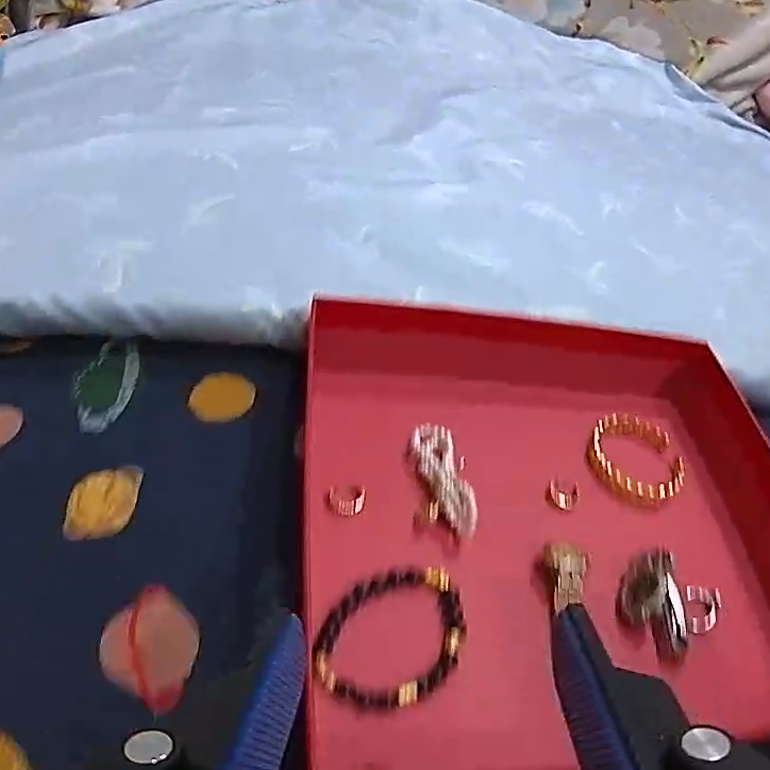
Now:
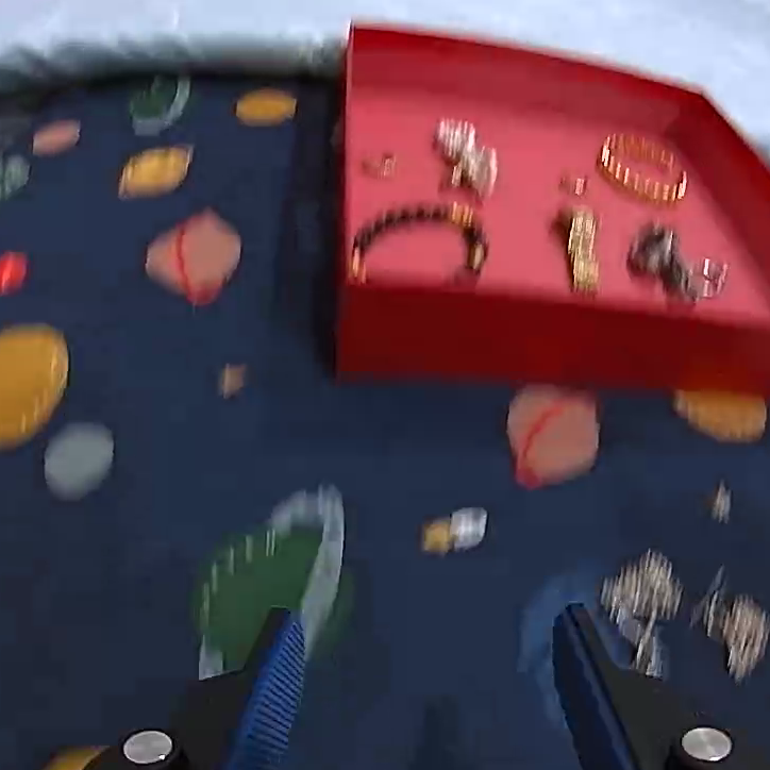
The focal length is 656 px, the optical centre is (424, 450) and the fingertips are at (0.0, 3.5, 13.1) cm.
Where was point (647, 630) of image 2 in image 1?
out of view
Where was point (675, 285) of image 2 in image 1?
[667, 634]
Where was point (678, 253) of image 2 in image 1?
[671, 597]
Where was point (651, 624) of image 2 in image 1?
out of view
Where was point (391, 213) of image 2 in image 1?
[360, 585]
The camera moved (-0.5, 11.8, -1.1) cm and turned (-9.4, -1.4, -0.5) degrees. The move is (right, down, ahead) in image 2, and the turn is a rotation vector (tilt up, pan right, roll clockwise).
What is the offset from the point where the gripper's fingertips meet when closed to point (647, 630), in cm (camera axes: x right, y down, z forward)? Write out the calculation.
Same point in image 1: out of view, so can't triangulate
Estimated depth ≈ 19.7 cm
Right of the camera ≈ 7.2 cm
Down from the camera ≈ 5.8 cm
Offset = (right, down, depth) − fingertips = (7.2, 5.8, 19.7) − (0.0, 3.5, 13.1) = (7.2, 2.3, 6.6) cm
Would closing now pinch that exact spot? no
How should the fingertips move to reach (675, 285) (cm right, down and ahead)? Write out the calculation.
Same point in image 1: (667, 634)
Lens distortion: too large to triangulate
Estimated depth ≈ 29.1 cm
Right of the camera ≈ 12.0 cm
Down from the camera ≈ -7.9 cm
Offset = (right, down, depth) − fingertips = (12.0, -7.9, 29.1) − (0.0, 3.5, 13.1) = (12.0, -11.4, 16.0) cm
Would closing now pinch that exact spot? no
